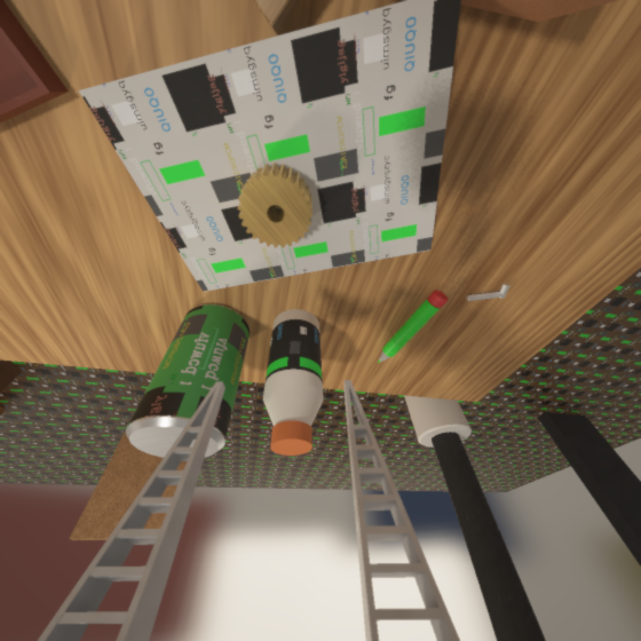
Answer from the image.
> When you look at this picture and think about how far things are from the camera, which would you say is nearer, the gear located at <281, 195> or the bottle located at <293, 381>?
the gear
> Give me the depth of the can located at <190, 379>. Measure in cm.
roughly 18.5 cm
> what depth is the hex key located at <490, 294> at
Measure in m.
roughly 0.252 m
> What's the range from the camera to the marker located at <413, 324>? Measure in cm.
roughly 26.3 cm
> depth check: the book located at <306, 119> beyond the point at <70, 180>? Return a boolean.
false
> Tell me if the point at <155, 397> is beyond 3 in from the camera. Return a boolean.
true
